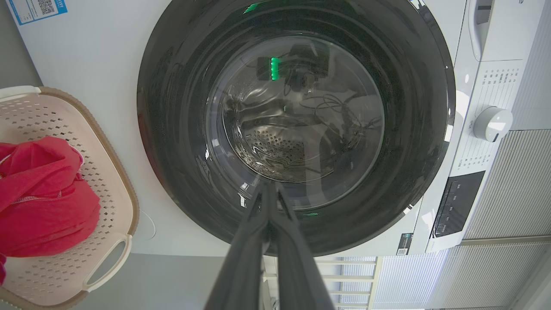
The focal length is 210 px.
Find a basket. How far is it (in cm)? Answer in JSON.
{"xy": [46, 284], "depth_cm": 28.8}
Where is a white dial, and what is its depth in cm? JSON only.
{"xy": [494, 119], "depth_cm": 29.4}
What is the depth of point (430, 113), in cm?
29.0
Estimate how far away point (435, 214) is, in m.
0.384
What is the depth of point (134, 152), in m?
0.385
